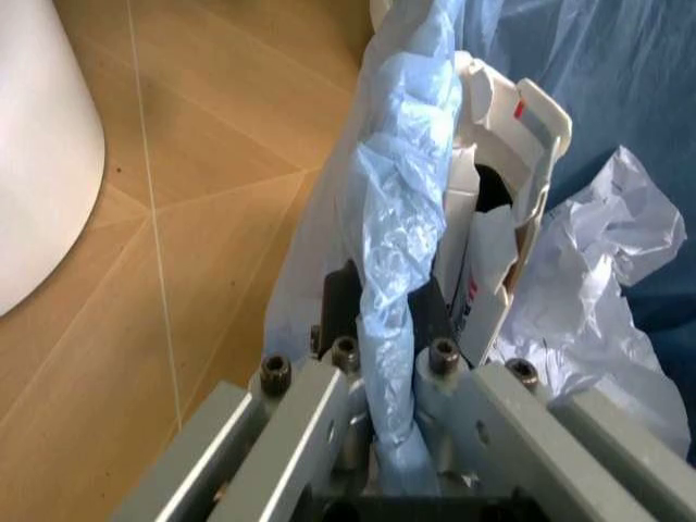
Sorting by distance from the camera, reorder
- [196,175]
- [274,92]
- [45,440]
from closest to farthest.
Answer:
[45,440] < [196,175] < [274,92]

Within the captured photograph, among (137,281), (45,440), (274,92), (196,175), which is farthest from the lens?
(274,92)

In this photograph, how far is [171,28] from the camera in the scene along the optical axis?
0.563m

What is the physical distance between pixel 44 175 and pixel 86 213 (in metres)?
0.077

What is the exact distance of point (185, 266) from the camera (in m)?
0.427

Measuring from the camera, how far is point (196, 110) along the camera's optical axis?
51.2 centimetres

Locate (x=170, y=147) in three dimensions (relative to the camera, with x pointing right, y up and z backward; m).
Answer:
(-0.244, 0.120, -0.483)

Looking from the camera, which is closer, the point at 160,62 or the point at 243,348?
the point at 243,348

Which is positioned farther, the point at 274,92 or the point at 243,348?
the point at 274,92

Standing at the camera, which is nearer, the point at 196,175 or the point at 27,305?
the point at 27,305

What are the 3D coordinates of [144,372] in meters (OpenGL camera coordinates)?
(-0.219, -0.088, -0.378)

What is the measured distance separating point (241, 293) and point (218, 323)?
0.039m

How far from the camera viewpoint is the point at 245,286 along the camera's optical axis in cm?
43.1

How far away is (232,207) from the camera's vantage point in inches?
18.37

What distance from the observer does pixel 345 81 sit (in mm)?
583

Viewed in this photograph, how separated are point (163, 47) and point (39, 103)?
261 millimetres

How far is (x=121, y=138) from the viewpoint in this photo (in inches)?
18.75

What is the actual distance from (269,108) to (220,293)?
9.29 inches

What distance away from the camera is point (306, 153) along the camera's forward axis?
20.38 inches

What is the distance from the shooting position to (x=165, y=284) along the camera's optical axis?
0.415m

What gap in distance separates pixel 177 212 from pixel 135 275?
3.06 inches

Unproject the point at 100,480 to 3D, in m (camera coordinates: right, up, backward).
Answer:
(-0.239, -0.158, -0.338)

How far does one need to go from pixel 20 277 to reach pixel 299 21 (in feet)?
1.608
